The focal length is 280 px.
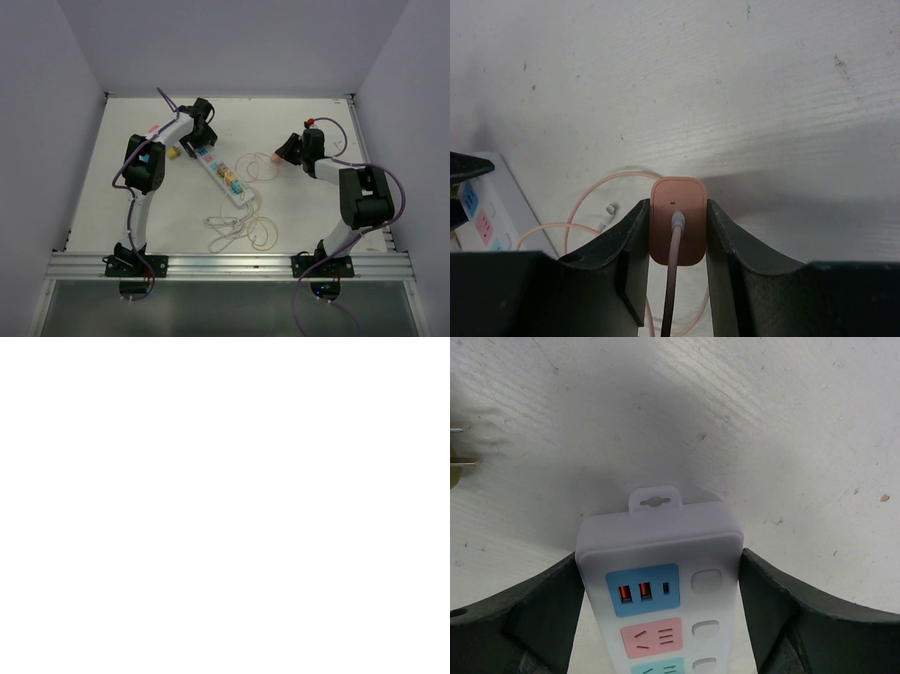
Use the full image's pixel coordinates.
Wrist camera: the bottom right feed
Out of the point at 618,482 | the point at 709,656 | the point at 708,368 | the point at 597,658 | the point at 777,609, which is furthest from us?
the point at 597,658

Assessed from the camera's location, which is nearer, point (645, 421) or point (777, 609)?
point (777, 609)

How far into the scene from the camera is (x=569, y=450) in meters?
0.122

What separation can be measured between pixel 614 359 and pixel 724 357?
0.147 ft

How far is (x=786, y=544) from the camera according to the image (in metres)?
0.177

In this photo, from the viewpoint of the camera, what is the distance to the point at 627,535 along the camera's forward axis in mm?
121

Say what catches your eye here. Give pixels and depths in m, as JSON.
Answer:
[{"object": "socket", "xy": [661, 541], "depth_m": 0.118}]

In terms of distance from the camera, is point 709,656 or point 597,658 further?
point 597,658

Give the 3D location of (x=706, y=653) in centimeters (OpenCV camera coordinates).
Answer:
(1.7, 9.2, 17.2)

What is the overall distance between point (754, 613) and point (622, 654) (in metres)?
0.086

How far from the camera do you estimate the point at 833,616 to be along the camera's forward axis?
6.2 centimetres

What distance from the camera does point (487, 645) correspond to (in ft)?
0.217

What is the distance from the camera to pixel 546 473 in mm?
126

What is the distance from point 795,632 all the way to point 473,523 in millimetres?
148

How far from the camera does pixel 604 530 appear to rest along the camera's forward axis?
125 mm

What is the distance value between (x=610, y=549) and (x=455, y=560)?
0.093 m

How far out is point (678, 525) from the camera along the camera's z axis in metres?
0.126

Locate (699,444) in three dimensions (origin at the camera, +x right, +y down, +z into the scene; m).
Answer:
(0.009, -0.030, 0.131)
